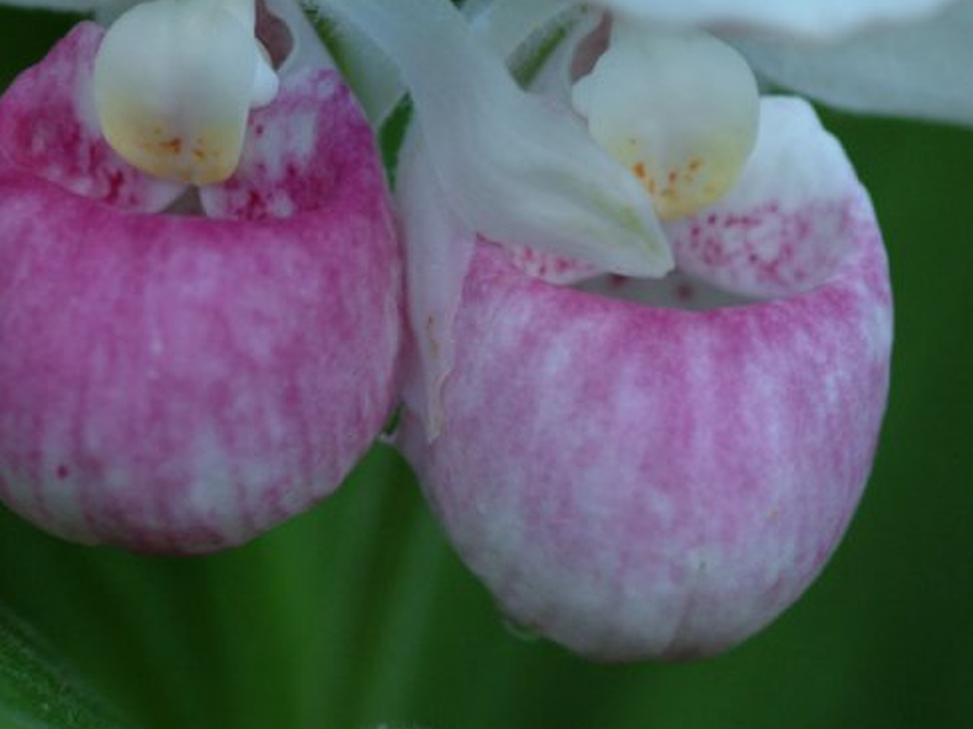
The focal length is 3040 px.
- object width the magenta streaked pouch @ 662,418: 39 mm.
